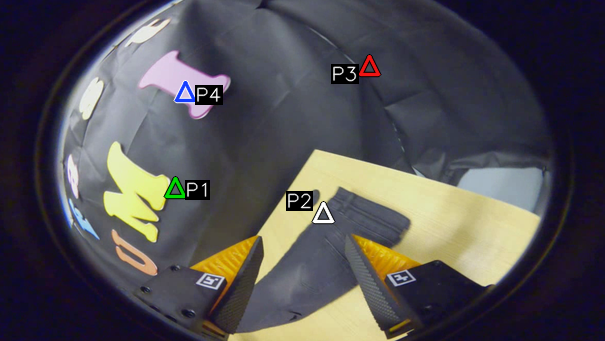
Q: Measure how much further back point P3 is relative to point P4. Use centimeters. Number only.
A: 16.5
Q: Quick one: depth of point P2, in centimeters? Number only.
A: 36.4
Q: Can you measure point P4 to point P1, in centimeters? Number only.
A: 35.0
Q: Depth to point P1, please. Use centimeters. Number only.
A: 41.6
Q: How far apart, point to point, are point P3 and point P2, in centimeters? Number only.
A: 68.8
